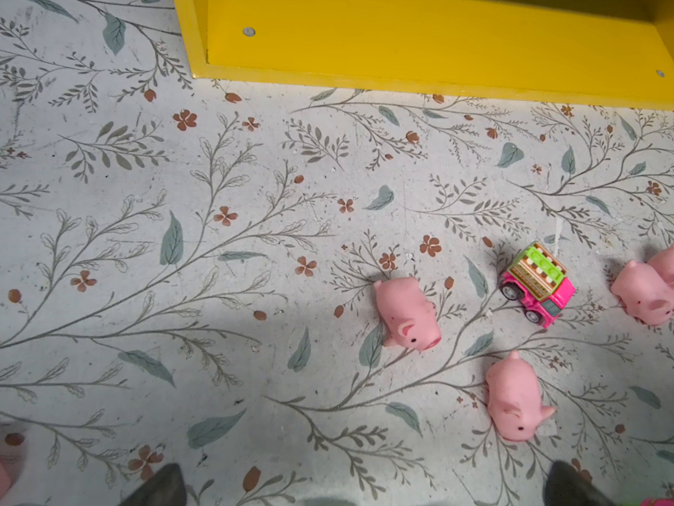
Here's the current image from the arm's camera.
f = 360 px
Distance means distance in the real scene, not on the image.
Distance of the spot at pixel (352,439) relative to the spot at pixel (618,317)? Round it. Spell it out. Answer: Twenty-two centimetres
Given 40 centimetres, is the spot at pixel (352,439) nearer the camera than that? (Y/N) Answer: Y
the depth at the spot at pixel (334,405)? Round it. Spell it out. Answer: Twenty-one centimetres
